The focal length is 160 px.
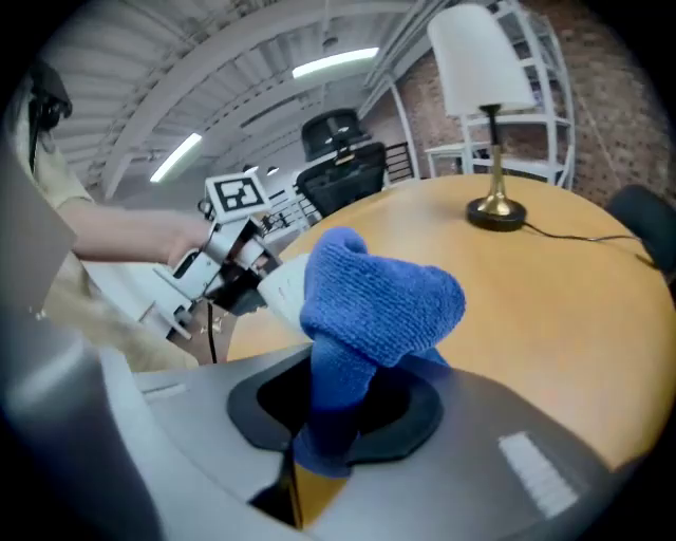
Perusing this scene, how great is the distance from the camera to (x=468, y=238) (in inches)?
9.68

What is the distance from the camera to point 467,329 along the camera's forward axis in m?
0.14

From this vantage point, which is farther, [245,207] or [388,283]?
[245,207]

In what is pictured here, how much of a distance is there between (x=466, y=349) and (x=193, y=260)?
11.67 inches

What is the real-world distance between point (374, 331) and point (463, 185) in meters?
0.65

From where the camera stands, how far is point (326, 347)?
0.07 metres

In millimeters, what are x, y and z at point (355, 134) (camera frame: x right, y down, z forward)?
(74, -622, 632)

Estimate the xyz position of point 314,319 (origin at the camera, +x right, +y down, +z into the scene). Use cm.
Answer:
(-1.2, 2.5, 7.1)

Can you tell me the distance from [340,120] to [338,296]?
2.787ft

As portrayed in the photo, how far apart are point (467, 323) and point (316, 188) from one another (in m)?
0.82

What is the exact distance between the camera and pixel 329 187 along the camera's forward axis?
789 mm

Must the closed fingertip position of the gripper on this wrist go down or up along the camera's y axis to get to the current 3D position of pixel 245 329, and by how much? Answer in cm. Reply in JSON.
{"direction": "down", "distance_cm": 7.1}

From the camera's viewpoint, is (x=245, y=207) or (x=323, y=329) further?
(x=245, y=207)

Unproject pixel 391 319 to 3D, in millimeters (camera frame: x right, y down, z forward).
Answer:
(22, 23, 65)

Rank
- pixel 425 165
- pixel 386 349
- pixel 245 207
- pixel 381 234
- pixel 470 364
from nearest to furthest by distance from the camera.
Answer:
pixel 386 349 < pixel 470 364 < pixel 245 207 < pixel 381 234 < pixel 425 165

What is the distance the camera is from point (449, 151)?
1.60 metres

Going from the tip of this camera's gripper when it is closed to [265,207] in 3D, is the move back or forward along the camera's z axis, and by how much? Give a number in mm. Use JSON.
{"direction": "forward", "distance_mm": 63}

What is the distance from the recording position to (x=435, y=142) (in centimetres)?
233.0

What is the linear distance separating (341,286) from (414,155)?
4441mm

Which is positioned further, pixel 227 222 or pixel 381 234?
pixel 381 234

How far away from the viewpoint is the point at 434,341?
0.211 feet

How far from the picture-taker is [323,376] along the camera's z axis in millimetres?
71

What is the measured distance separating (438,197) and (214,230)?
1.853ft

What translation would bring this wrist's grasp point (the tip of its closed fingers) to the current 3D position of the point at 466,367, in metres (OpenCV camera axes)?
(0.129, 0.045, 0.007)

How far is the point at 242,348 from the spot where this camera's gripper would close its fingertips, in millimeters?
223

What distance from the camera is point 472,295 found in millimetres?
166

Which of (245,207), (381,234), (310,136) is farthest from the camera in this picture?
(310,136)
